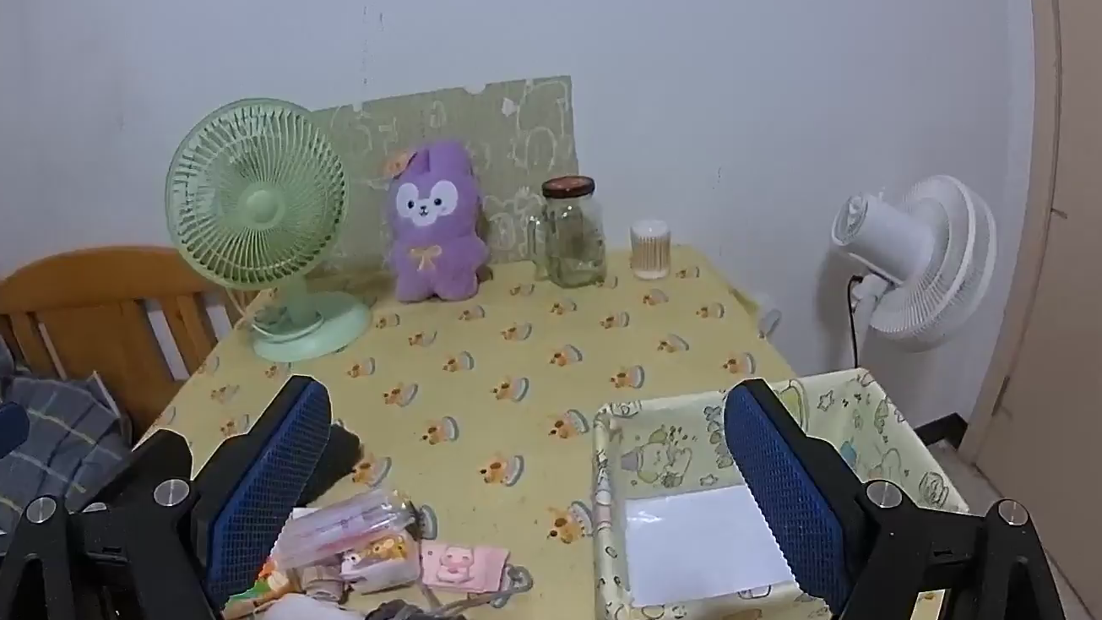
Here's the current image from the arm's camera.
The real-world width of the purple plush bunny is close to 11.9 centimetres.
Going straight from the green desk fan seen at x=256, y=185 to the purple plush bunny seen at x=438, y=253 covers 27.3 centimetres.
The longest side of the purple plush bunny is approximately 22.0 centimetres.
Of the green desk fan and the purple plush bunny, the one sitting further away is the purple plush bunny.
